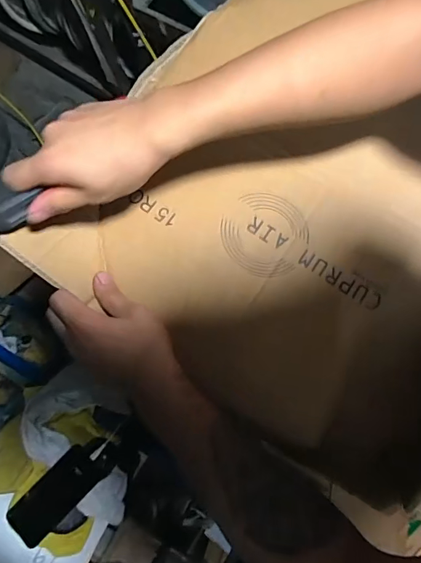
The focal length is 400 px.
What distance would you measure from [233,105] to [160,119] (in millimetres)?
58

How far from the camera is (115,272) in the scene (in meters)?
0.42

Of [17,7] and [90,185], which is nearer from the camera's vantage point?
[90,185]

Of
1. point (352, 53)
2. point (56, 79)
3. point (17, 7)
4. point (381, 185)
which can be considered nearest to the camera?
point (352, 53)

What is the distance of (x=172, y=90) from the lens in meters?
0.32

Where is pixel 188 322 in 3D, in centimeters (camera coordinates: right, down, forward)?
(-1.9, 3.9, 40.6)

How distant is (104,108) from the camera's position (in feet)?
1.10

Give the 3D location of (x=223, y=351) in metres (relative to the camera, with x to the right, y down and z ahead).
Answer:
(0.015, 0.069, 0.406)

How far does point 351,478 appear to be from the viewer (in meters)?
0.37

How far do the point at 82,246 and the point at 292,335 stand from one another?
232 mm

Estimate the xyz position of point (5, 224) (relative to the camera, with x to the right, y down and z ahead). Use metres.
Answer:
(-0.176, -0.052, 0.375)

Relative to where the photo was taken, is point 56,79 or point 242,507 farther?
point 56,79

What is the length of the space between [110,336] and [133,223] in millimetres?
129

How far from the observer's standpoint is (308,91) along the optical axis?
306mm

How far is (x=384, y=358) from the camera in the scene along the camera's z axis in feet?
1.28

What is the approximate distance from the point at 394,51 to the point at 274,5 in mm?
270

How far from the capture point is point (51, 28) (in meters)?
1.58

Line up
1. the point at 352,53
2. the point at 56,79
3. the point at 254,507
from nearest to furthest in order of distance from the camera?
the point at 352,53 → the point at 254,507 → the point at 56,79

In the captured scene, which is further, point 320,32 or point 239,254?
point 239,254

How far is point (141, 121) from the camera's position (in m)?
0.32

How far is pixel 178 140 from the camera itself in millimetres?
319

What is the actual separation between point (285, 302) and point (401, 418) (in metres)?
0.16

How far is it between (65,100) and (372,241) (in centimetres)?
189.8
